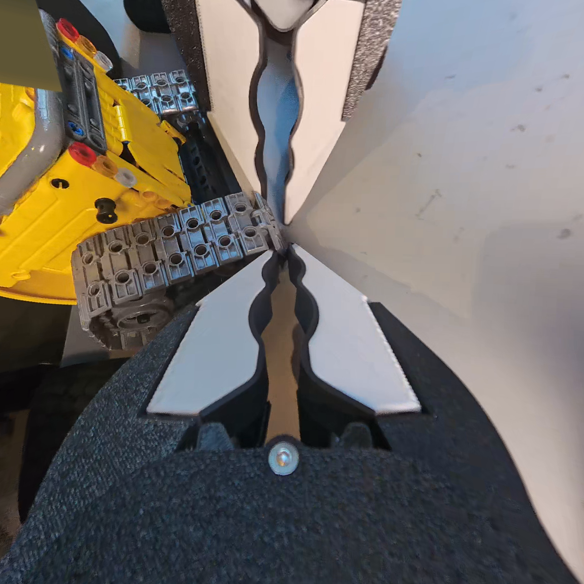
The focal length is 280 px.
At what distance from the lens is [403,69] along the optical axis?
157mm

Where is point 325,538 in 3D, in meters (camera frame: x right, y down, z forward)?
(0.005, 0.037, 0.045)

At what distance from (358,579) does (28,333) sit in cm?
36.1

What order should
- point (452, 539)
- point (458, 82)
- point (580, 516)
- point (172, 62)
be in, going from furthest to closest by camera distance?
1. point (172, 62)
2. point (458, 82)
3. point (580, 516)
4. point (452, 539)

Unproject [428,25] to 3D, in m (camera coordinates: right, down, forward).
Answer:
(0.078, -0.154, 0.154)

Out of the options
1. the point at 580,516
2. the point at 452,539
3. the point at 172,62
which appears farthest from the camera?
the point at 172,62

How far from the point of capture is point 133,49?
0.944 feet

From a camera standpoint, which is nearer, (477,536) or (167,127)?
(477,536)

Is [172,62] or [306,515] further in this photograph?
[172,62]

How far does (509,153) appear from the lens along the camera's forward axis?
5.13 inches

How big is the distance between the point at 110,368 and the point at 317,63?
0.765 ft

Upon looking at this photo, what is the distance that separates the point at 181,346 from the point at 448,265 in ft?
0.407

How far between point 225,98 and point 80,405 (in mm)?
229

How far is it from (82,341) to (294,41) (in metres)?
0.279

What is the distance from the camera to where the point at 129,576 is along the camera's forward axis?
1.60 inches

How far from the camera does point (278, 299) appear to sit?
17.3cm

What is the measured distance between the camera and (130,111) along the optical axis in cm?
13.7

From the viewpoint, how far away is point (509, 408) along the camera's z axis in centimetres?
12.0

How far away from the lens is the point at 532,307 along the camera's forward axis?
0.120 meters

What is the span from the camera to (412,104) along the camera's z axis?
0.500ft

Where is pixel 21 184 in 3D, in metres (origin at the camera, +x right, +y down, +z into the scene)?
(-0.093, -0.037, 0.092)

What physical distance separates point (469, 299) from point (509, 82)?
109 millimetres

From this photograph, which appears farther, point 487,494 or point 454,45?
point 454,45
